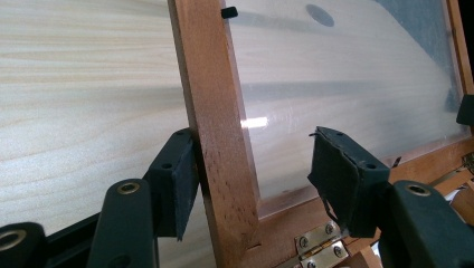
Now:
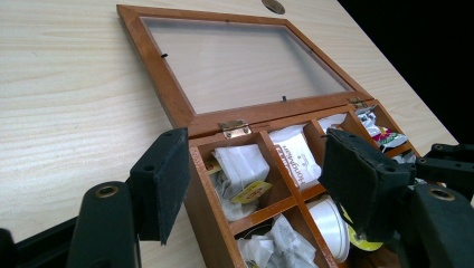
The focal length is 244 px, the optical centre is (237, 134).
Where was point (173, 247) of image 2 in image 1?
out of view
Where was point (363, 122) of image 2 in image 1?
out of view
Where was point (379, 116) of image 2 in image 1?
out of view
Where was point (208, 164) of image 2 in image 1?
out of view
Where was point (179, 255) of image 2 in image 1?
out of view
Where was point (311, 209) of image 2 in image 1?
out of view
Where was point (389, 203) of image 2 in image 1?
on the gripper
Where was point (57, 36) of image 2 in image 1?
[25, 58]
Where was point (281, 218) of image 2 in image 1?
out of view
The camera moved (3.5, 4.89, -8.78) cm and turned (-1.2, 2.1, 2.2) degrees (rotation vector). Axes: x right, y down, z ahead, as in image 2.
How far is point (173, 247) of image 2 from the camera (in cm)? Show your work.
Same point in image 1: out of view, so can't triangulate
Depth ≈ 17.7 cm
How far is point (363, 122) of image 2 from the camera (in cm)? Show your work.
Same point in image 1: out of view, so can't triangulate
Depth ≈ 28.2 cm
